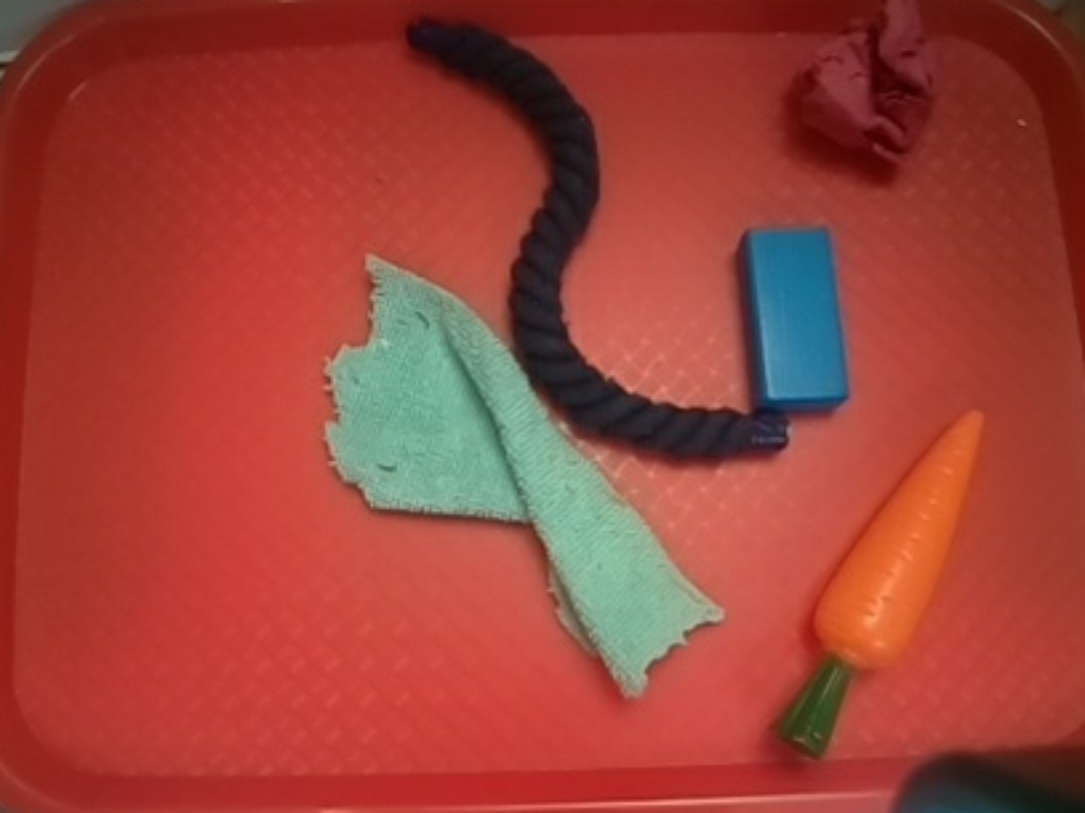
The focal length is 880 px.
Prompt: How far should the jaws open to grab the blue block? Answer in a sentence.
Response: To grasp the blue block, the gripper must open about 0.031 m.

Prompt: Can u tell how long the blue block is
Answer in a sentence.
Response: Lengthwise, the blue block comes in at around 0.062 m.

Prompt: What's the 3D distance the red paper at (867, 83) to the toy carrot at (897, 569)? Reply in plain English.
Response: Straight-line distance, the red paper to the toy carrot: 0.161 m.

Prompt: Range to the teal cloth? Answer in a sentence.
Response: The image puts the teal cloth at a depth of 0.293 m.

